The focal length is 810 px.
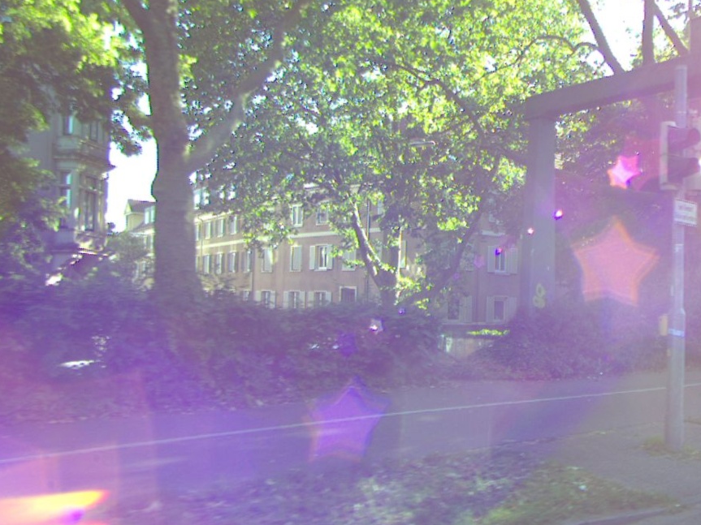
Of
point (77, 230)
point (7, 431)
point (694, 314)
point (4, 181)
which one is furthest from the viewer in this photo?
point (77, 230)

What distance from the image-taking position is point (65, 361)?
33.0ft

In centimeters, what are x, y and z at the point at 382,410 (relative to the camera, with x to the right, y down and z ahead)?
(37, 157, 882)

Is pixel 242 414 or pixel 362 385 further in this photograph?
pixel 362 385

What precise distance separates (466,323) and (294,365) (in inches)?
1495

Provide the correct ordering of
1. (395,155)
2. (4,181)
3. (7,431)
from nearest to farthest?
(7,431)
(4,181)
(395,155)

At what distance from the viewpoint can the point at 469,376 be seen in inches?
491

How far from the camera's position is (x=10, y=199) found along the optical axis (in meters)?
21.8

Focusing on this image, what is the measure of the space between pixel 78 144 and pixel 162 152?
83.5 ft

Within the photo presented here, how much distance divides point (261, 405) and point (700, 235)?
11408mm

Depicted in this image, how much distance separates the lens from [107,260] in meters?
9.05

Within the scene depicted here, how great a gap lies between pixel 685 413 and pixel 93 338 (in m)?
6.80

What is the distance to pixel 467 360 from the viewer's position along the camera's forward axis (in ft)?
42.6

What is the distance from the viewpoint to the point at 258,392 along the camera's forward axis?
977cm

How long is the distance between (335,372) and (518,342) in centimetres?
388

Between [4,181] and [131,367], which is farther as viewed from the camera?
[4,181]

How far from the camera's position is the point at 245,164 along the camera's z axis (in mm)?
36055

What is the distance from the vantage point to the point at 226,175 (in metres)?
34.3

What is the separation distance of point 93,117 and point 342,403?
1318cm

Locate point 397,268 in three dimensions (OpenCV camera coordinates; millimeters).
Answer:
(2360, 270, 39072)

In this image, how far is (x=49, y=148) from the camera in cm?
3320

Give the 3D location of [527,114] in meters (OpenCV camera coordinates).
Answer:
(3.11, -2.48, 13.89)

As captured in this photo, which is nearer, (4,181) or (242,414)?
(242,414)
